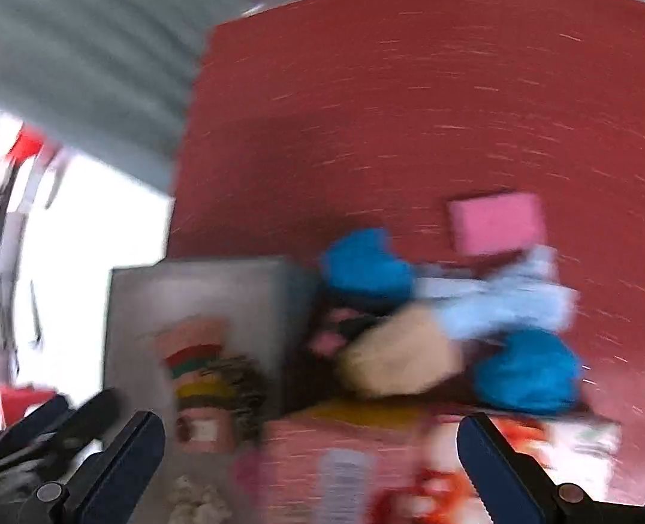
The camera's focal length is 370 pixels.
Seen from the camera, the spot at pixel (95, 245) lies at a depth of 134 cm.
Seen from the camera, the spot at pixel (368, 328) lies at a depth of 26 cm.
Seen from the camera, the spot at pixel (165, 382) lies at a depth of 39 cm.
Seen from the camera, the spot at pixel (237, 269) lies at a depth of 31 cm.
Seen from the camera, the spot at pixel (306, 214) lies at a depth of 37 cm.
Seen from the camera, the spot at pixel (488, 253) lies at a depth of 29 cm.
